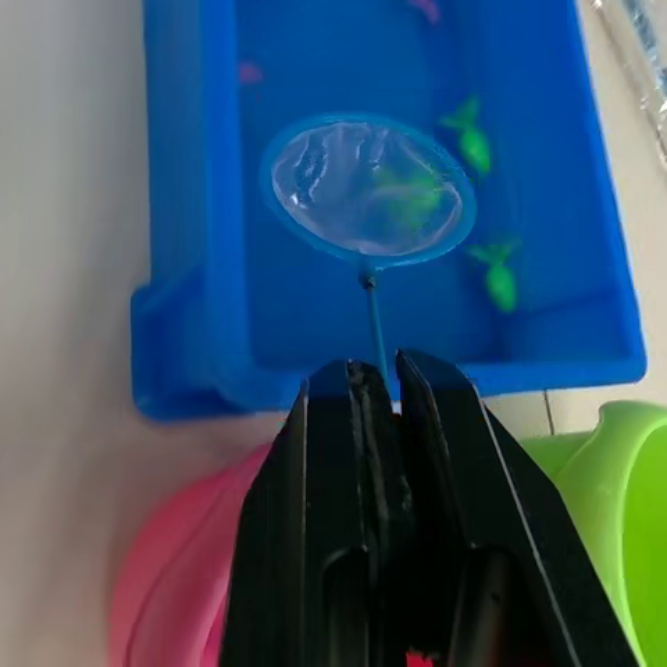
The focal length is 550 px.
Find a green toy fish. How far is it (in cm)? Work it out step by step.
Location: (493, 256)
Opposite edges: (493, 245), (493, 300)
Size in pixels = 300 - 245 = 55 px
True size ≈ 2.8 cm
Depth = focal length · true size / size in pixels = 550 · 2.8 / 55 = 28.0 cm
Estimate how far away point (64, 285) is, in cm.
17.2
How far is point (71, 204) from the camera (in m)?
0.180
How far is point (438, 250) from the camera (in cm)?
18.4
